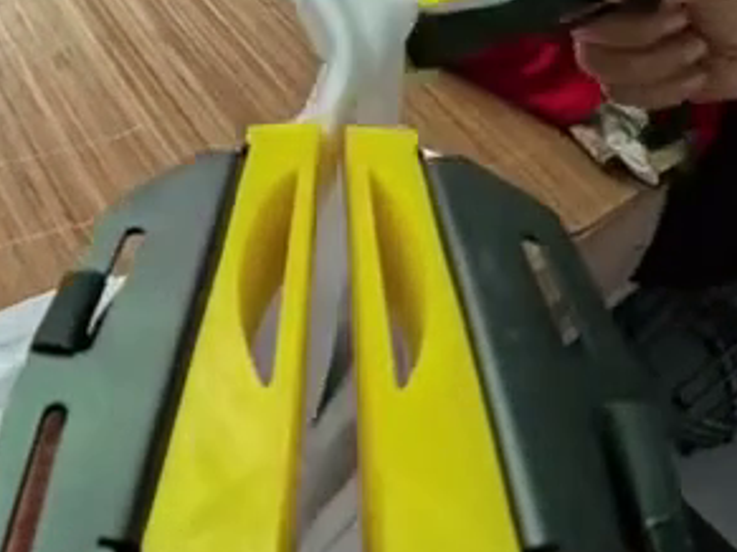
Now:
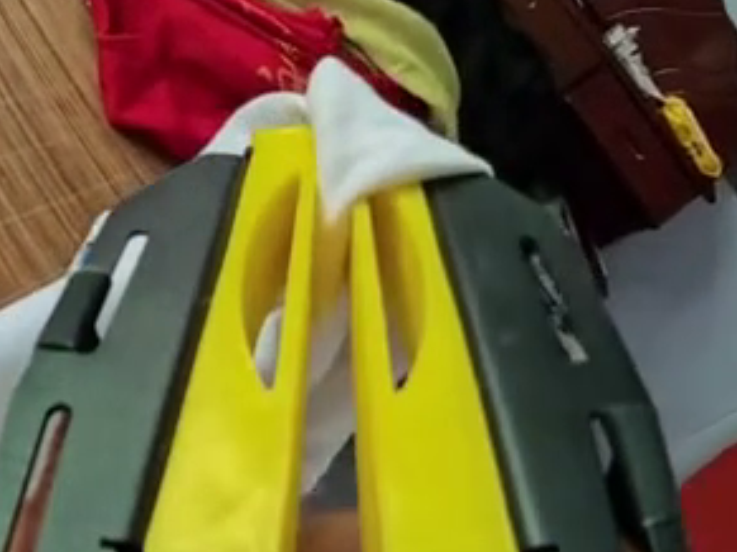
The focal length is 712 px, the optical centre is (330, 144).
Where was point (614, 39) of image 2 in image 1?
out of view
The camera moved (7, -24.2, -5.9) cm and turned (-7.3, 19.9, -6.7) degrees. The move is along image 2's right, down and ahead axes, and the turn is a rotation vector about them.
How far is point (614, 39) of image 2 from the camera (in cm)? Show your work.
Match in image 1: out of view, so can't triangulate
Depth by eye ≈ 160.7 cm
